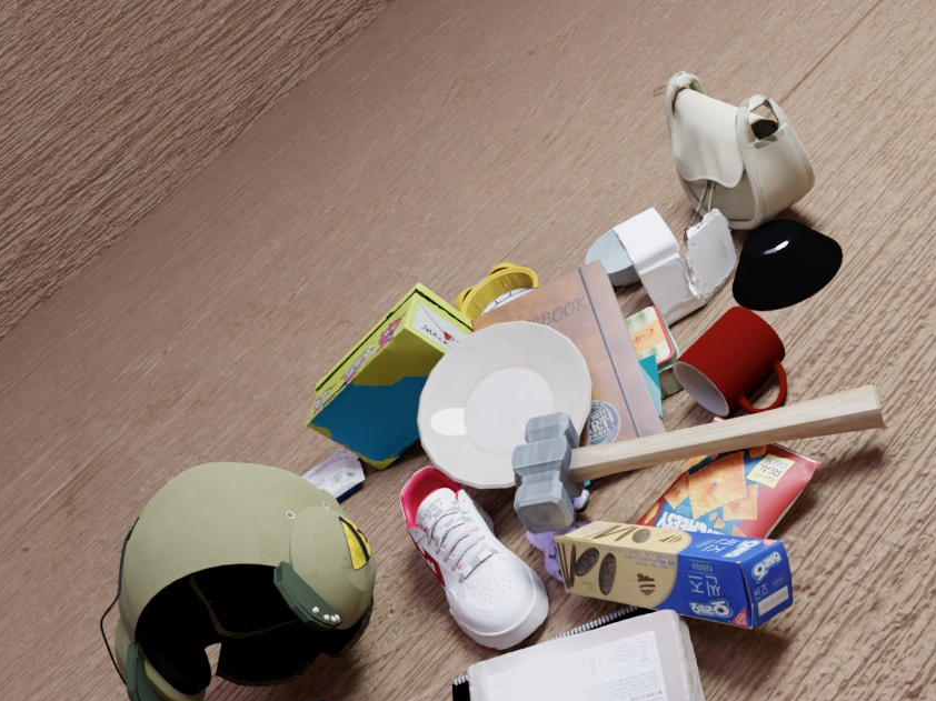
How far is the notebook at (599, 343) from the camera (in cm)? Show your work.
Endpoints: (545, 283), (621, 441)
True span ≈ 18.4 cm
Span in pixels = √((621 − 545)² + (441 − 283)²) = 175 px
Focal length ≈ 1020 px
Distance from the camera = focal length × true span / span in pixels = 1020 × 18.4 / 175 = 107.2 cm
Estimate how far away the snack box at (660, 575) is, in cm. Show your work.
Endpoints: (560, 561), (792, 587)
True span ≈ 19.0 cm
Span in pixels = √((792 − 560)² + (587 − 561)²) = 233 px
Distance from the camera = focal length × true span / span in pixels = 1020 × 19.0 / 233 = 83.2 cm
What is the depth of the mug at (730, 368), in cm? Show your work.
Endpoints: (706, 329), (782, 405)
True span ≈ 10.4 cm
Span in pixels = √((782 − 706)² + (405 − 329)²) = 107 px
Distance from the camera = focal length × true span / span in pixels = 1020 × 10.4 / 107 = 99.1 cm
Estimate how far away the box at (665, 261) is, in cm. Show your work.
Endpoints: (647, 209), (700, 308)
True span ≈ 12.7 cm
Span in pixels = √((700 − 647)² + (308 − 209)²) = 112 px
Distance from the camera = focal length × true span / span in pixels = 1020 × 12.7 / 112 = 115.7 cm
